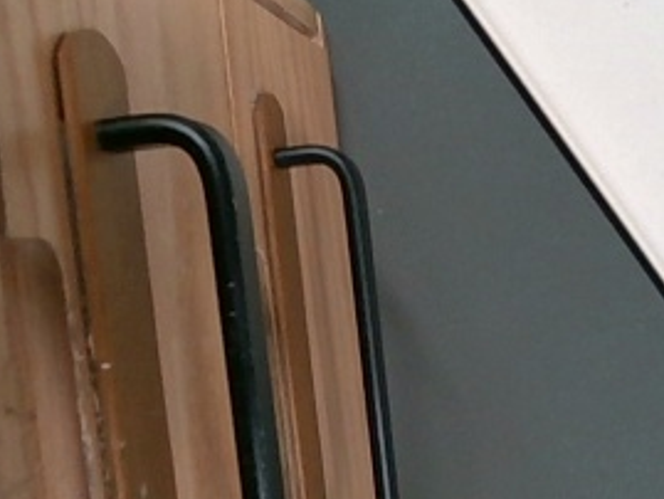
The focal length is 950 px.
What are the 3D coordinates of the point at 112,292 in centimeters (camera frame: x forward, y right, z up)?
(21.8, -5.0, -1.0)

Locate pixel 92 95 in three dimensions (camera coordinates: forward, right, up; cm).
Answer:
(21.9, -5.4, 3.5)

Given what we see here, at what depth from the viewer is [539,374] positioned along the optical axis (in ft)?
1.536

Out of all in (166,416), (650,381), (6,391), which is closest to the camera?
(6,391)

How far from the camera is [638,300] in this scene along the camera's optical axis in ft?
1.495

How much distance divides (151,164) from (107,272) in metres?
0.040

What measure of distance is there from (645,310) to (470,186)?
0.340 feet

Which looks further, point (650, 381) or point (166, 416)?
point (650, 381)

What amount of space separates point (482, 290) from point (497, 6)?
13.8 centimetres

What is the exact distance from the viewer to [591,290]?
0.461 metres

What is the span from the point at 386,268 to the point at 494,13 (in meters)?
0.135

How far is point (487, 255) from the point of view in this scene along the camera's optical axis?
47.2cm

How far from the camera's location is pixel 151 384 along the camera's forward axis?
0.231 meters

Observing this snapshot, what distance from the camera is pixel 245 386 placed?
215 mm

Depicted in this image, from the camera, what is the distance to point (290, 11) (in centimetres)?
42.1

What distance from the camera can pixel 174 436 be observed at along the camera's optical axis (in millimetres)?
242

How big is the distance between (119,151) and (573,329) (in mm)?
296

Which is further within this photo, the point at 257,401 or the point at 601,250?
the point at 601,250

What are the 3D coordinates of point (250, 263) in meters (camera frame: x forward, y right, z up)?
(0.221, -0.019, -0.003)

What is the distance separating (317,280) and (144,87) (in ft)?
0.515

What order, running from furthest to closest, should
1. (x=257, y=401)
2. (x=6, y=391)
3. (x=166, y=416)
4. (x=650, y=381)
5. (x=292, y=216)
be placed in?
1. (x=650, y=381)
2. (x=292, y=216)
3. (x=166, y=416)
4. (x=257, y=401)
5. (x=6, y=391)

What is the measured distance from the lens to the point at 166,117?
21.8cm

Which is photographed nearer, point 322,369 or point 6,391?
point 6,391
